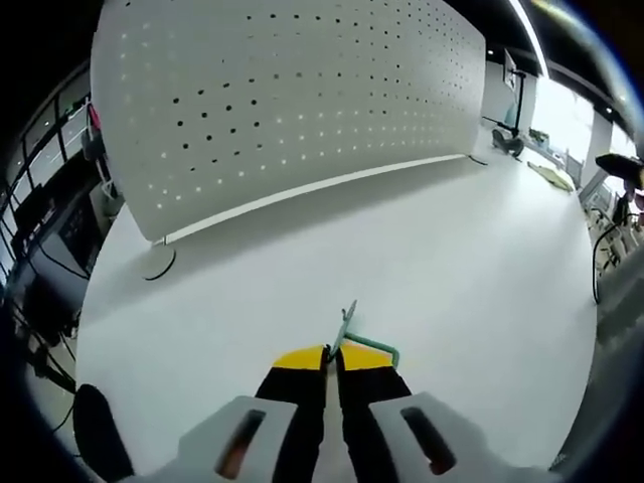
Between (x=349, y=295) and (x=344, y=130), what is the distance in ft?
0.676

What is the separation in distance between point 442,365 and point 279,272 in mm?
147

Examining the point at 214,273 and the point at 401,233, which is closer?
the point at 214,273

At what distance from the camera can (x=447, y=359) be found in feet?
0.372

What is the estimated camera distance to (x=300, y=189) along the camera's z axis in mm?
272

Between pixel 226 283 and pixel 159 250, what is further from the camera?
pixel 159 250

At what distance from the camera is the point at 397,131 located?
287mm

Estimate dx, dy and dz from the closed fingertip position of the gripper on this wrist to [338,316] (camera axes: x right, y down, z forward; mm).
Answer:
(11, -1, 21)

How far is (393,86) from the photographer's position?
0.229 m

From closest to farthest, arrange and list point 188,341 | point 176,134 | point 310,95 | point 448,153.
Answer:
point 188,341, point 176,134, point 310,95, point 448,153

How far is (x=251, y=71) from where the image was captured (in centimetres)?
14.7

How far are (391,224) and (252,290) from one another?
15.4 cm

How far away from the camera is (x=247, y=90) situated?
15.8 centimetres

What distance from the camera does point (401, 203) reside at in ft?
0.830

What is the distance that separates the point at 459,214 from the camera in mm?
237

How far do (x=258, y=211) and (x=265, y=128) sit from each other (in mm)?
100

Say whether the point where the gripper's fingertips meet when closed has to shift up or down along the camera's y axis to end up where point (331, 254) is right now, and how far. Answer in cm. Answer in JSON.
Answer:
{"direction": "up", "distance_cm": 4.4}

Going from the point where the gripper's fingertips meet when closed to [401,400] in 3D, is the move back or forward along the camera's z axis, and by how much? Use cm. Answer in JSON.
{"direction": "back", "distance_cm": 7.3}

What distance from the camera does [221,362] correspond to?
0.117 m

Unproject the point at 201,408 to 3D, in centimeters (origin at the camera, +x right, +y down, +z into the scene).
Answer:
(-8.1, 10.5, 9.0)

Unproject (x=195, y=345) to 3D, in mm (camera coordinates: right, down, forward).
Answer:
(-97, 73, 123)

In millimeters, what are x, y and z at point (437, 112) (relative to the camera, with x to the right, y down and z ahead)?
(205, -250, 299)

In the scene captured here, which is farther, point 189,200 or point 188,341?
point 189,200

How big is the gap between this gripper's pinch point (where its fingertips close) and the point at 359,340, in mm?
28

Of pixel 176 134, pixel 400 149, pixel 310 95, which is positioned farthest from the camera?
pixel 400 149

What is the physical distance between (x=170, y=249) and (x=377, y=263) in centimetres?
22.5

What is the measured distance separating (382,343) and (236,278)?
129mm
